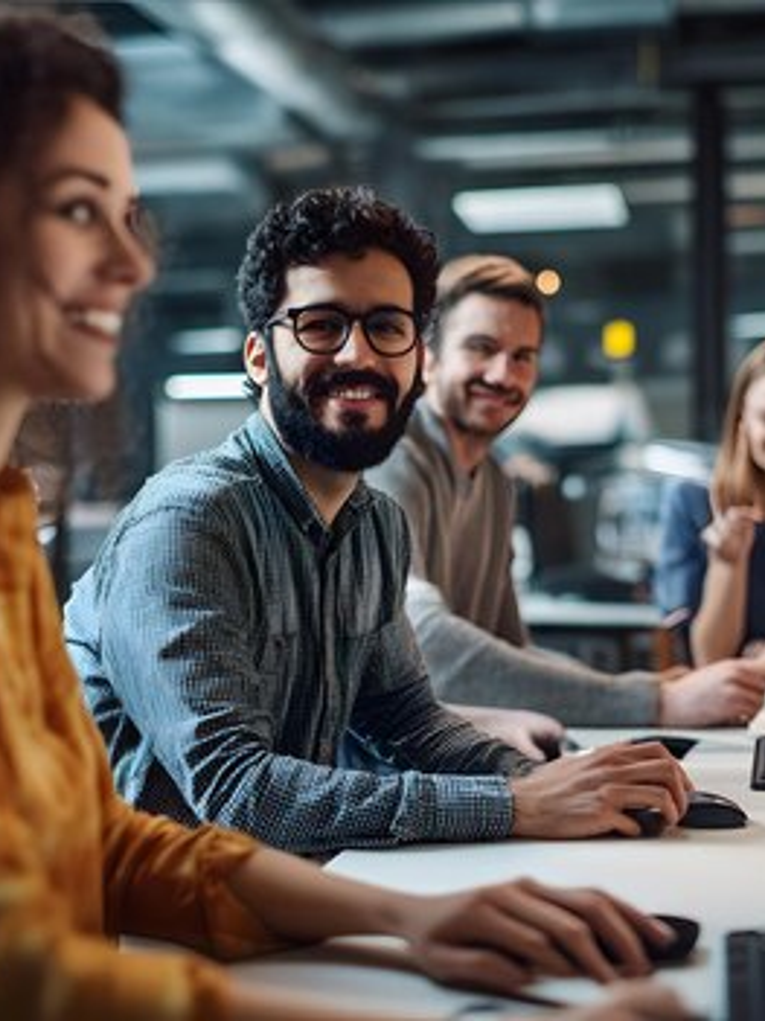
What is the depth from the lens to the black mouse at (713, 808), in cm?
161.4
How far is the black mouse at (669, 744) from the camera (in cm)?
216.8
